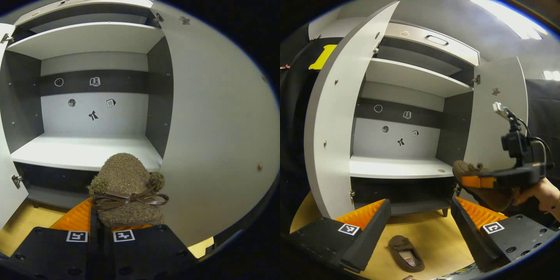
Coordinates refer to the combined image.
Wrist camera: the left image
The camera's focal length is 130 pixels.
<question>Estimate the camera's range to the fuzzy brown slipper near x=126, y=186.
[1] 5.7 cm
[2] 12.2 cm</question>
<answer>[2] 12.2 cm</answer>
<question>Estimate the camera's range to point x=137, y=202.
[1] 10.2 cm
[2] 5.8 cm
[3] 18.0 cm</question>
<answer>[1] 10.2 cm</answer>
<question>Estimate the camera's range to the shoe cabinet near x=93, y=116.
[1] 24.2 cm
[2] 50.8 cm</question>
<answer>[2] 50.8 cm</answer>
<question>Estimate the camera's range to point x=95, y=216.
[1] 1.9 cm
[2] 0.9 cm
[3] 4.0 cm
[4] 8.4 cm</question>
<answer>[4] 8.4 cm</answer>
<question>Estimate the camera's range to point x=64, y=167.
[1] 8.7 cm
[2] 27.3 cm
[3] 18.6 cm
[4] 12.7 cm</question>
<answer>[2] 27.3 cm</answer>
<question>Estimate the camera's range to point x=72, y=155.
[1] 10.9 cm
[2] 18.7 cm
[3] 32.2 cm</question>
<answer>[3] 32.2 cm</answer>
